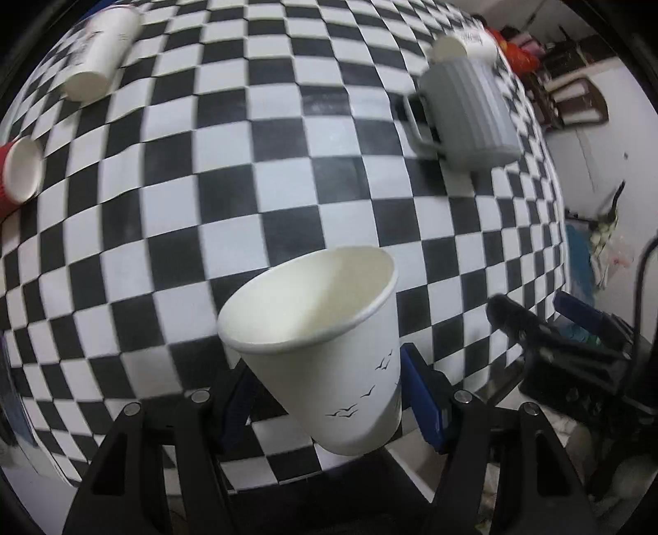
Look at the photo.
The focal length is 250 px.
| camera distance difference the surface at (x=514, y=262) vs the surface at (x=196, y=230) | 10.3 centimeters |
| camera distance difference the surface at (x=370, y=121) vs the surface at (x=239, y=408) | 10.5 centimeters |
| camera distance difference the surface at (x=315, y=468) vs the surface at (x=425, y=392) | 10.2 centimeters |
| the surface at (x=207, y=79) depth estimate | 13.9 centimeters |
| the surface at (x=514, y=262) to the surface at (x=239, y=408) straight line | 31.7 centimeters |
| measured distance the surface at (x=425, y=392) to the surface at (x=196, y=230) | 15.8 centimeters |
